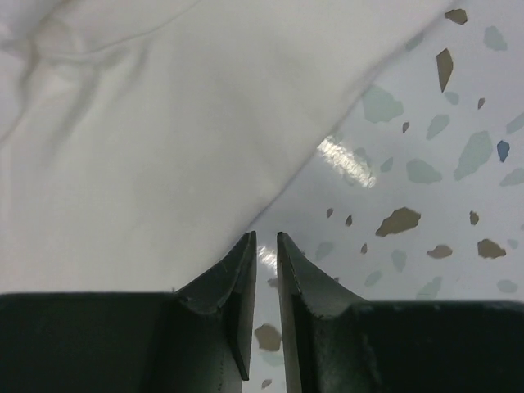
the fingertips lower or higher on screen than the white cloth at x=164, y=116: lower
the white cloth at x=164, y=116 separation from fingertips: 76 mm
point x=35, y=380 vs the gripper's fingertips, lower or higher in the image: lower
